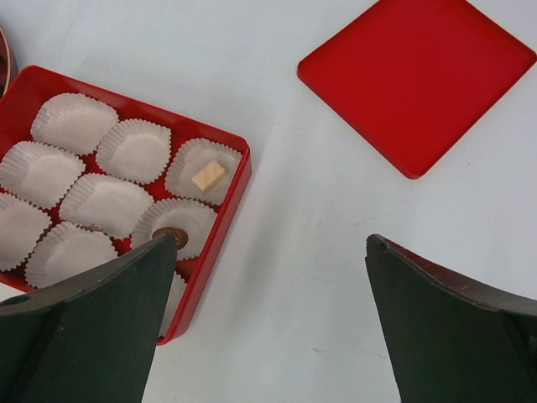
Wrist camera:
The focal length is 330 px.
Q1. To drag a cursor across this photo from the tan cube seen at x=208, y=175 to the red square lid, which way would you move the mouse, left or right?
A1. Right.

Q2. If this picture were rotated 90 degrees clockwise, which of the red square lid or the tan cube seen at x=208, y=175 would be further left?
A2. The tan cube.

Q3. Is a small leftward camera yaw a good way to centre the red square lid?
A3. No.

Q4. Does a band rising from the image's bottom edge touch the tan cube seen at x=208, y=175 before it touches the red square lid?
A4. Yes.

